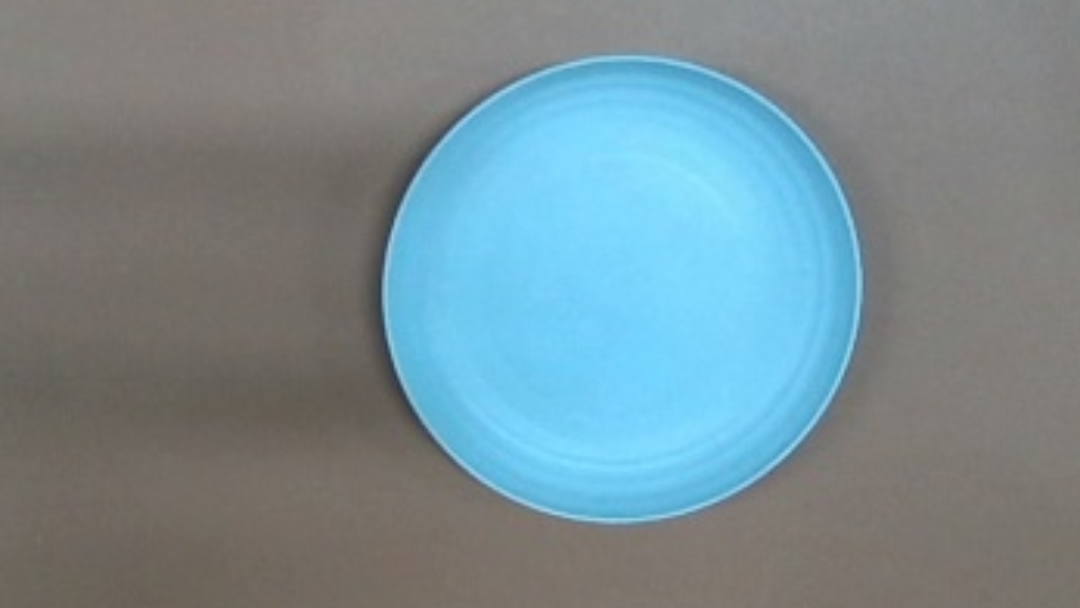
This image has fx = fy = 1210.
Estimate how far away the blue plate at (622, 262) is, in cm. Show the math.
True span ≈ 20.4 cm
Edges: (386, 288), (861, 288)
Apparent span = 861 − 386 = 475 px
Distance = focal length × true span / apparent span = 1210 × 20.4 / 475 = 52.0 cm
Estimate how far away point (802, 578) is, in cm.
55.4
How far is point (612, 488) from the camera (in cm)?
53.7
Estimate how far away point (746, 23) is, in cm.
49.2
